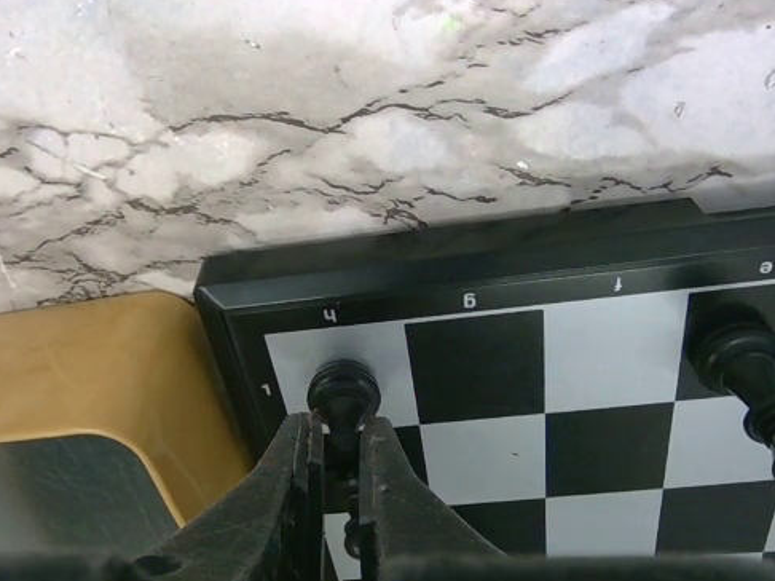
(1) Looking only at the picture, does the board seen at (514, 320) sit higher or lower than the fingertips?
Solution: higher
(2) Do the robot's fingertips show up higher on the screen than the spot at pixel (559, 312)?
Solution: no
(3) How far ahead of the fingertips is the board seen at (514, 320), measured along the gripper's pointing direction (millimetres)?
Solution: 23 millimetres
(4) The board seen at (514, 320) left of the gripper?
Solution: no
